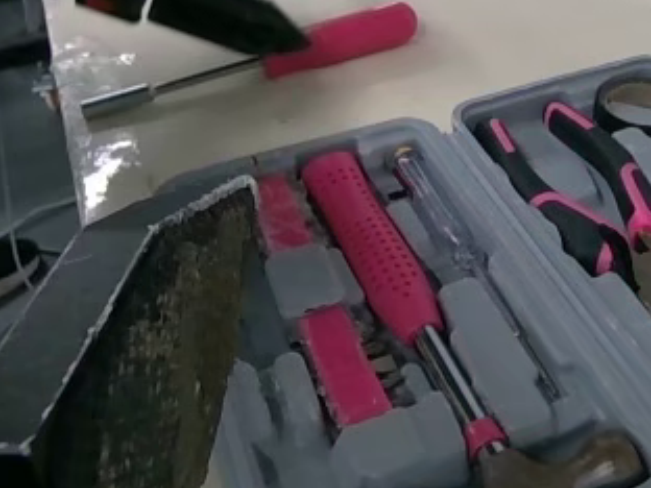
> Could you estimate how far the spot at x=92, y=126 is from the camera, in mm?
roughly 409 mm
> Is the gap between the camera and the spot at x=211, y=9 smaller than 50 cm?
yep
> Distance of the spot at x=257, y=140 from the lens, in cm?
roughly 38.4 cm
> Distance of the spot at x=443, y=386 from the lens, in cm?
roughly 26.0 cm
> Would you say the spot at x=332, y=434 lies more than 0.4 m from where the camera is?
nope
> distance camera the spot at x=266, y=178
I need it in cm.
roughly 34.0 cm
